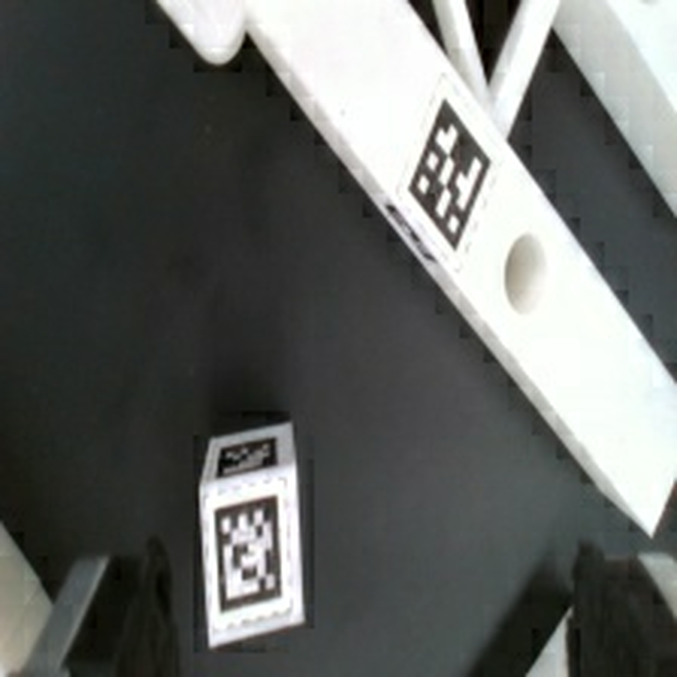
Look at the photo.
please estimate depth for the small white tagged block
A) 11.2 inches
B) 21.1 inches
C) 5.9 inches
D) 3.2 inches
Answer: C)
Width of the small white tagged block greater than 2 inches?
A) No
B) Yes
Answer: A)
